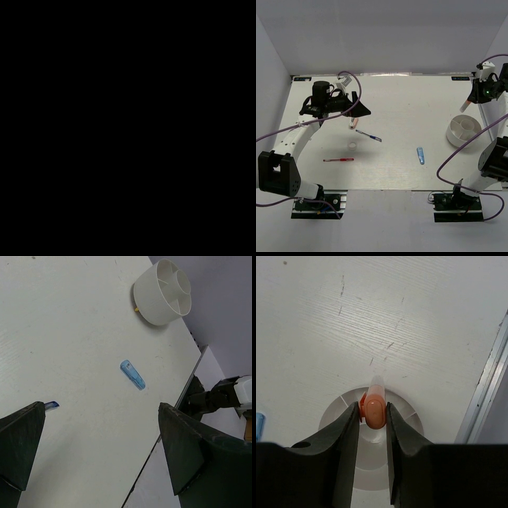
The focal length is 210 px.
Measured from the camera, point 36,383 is 13.3 inches away.
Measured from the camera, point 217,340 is 31.3 inches away.
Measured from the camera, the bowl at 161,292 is 19.0 inches away.
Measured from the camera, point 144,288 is 20.0 inches away.
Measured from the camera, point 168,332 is 25.7 inches away.
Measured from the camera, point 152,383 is 21.7 inches away.
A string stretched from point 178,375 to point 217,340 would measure 10.5 inches.
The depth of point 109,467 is 16.1 inches.
